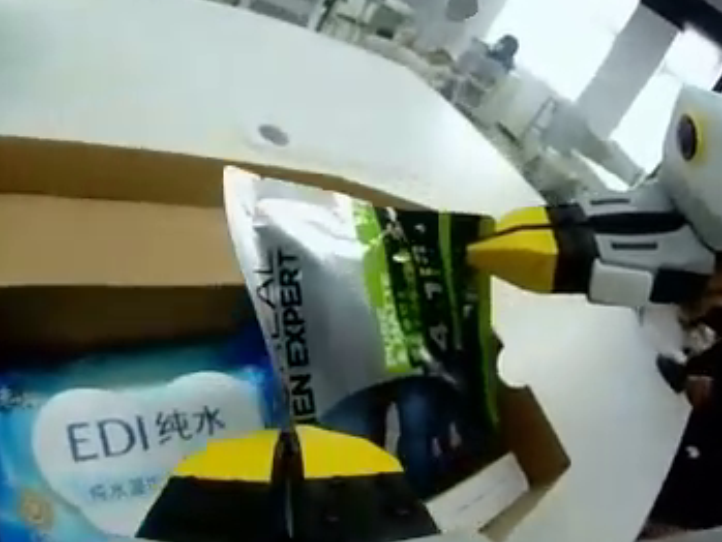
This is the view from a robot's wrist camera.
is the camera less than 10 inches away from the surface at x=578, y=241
yes

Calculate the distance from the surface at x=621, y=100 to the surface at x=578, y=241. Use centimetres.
approx. 514.7 centimetres

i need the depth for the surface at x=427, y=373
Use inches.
approx. 7.4 inches

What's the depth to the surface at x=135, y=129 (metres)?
approx. 0.368 metres

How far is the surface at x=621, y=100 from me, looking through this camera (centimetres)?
approx. 403.5 centimetres

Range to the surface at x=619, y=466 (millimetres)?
approx. 412 millimetres

